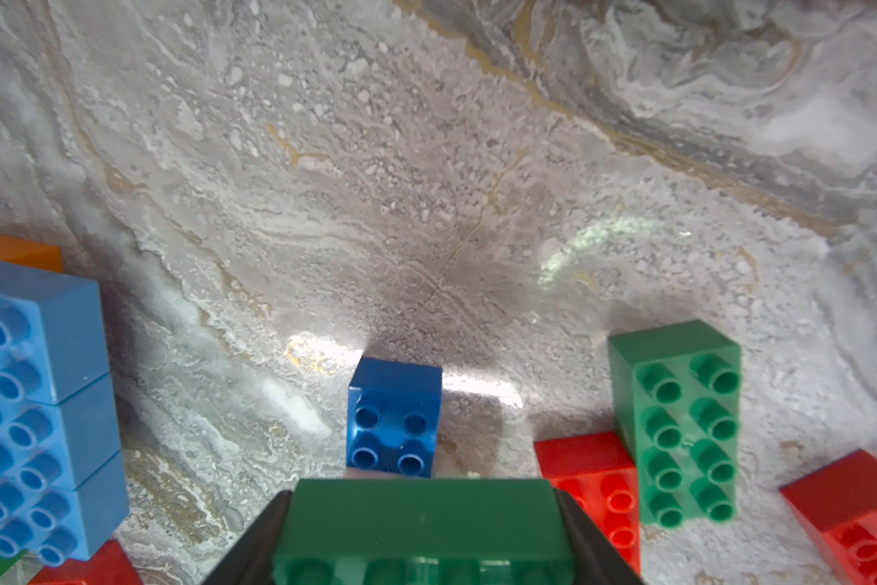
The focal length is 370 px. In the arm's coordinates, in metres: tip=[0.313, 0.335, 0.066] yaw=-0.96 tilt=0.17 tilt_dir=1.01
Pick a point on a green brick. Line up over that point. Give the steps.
Green brick: pixel (401, 559)
Spot straight below the gripper: (421, 513)
Gap right in the picture ≈ -0.003 m
Gap up in the picture ≈ 0.008 m (measured parallel to the ground, though from here the point appears below the landing spot)
Picture right, in the arm's axes = (cos(yaw), sin(yaw)) = (cos(-0.96), sin(-0.96)) = (0.574, -0.819)
Picture up, in the arm's axes = (-sin(yaw), cos(yaw)) = (0.819, 0.574)
Move = gap right × picture right + gap up × picture up = -0.003 × (0.574, -0.819) + 0.008 × (0.819, 0.574) = (0.005, 0.007) m
New position = tip + move = (0.313, 0.335) + (0.005, 0.007) = (0.318, 0.342) m
Length of the move = √(0.005² + 0.007²) = 0.009 m
Lined up before the move (within 0.02 m)? 0.009 < 0.02, so yes
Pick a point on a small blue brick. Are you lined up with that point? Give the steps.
Small blue brick: pixel (394, 390)
Spot straight below the gripper: (421, 513)
Gap right in the picture ≈ -0.012 m
Gap up in the picture ≈ 0.013 m
Picture right, in the arm's axes = (cos(yaw), sin(yaw)) = (cos(-0.96), sin(-0.96)) = (0.574, -0.819)
Picture up, in the arm's axes = (-sin(yaw), cos(yaw)) = (0.819, 0.574)
Move = gap right × picture right + gap up × picture up = -0.012 × (0.574, -0.819) + 0.013 × (0.819, 0.574) = (0.004, 0.017) m
New position = tip + move = (0.313, 0.335) + (0.004, 0.017) = (0.317, 0.352) m
Length of the move = √(0.004² + 0.017²) = 0.017 m
Lined up (within 0.02 m)? 0.017 < 0.02, so yes
